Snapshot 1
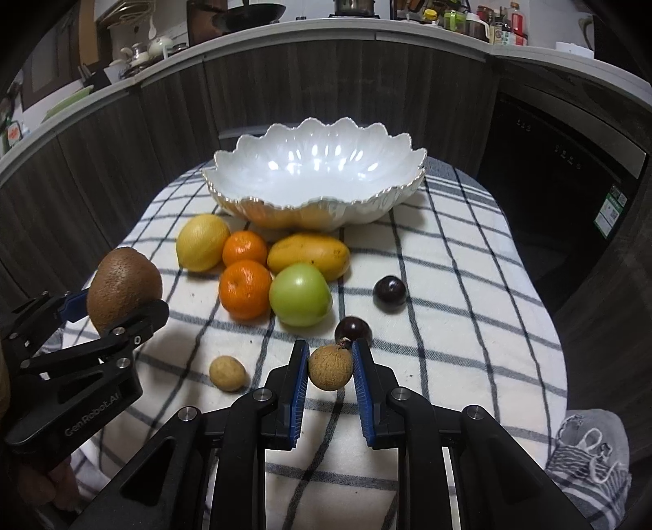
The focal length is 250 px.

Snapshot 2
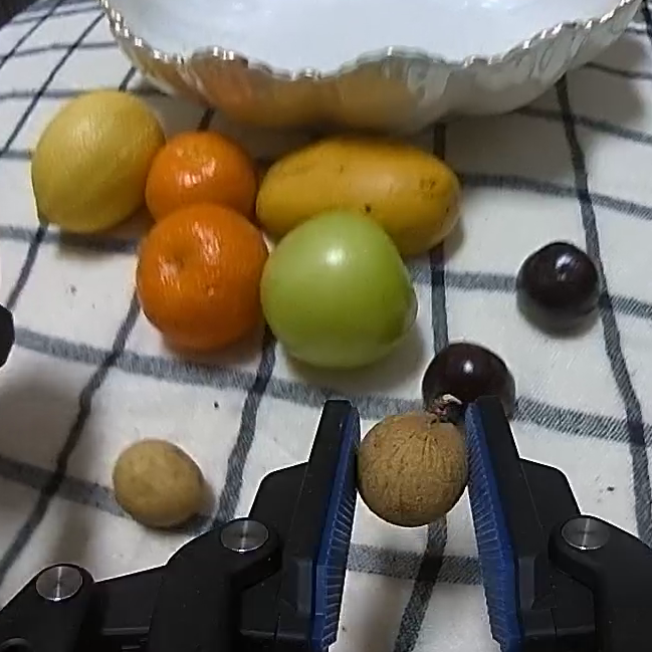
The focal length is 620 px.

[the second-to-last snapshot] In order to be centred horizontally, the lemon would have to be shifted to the right.
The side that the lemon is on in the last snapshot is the left.
